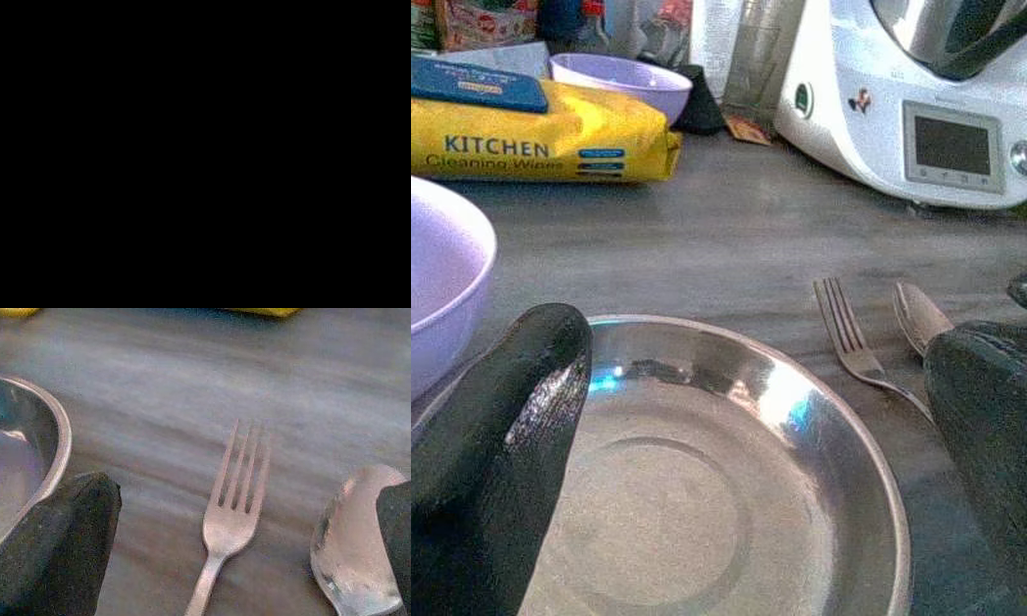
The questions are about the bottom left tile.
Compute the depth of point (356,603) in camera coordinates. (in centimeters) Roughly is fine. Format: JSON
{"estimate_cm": 14}
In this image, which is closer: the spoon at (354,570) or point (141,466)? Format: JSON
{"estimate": "spoon at (354,570)"}
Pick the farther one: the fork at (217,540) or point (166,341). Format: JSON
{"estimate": "point (166,341)"}
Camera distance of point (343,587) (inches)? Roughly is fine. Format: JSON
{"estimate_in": 6}
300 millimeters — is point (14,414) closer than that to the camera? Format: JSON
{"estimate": true}
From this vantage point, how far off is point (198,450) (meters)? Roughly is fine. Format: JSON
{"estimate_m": 0.22}
